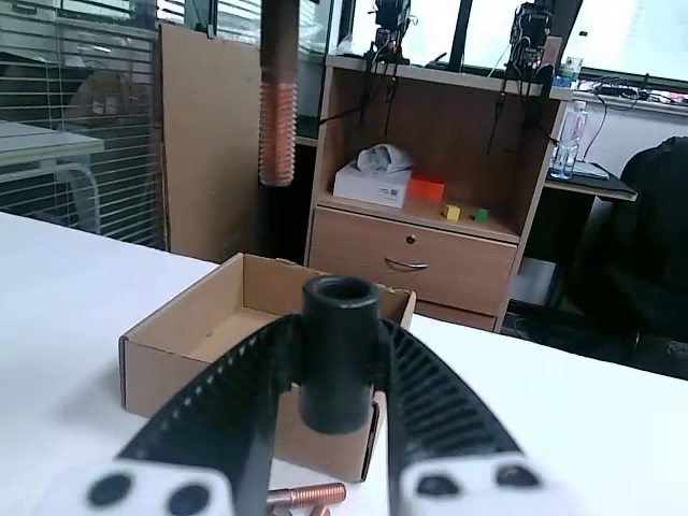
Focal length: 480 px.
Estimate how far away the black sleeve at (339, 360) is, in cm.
13.1
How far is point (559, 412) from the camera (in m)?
0.34
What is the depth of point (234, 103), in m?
1.33
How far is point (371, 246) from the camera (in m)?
1.24
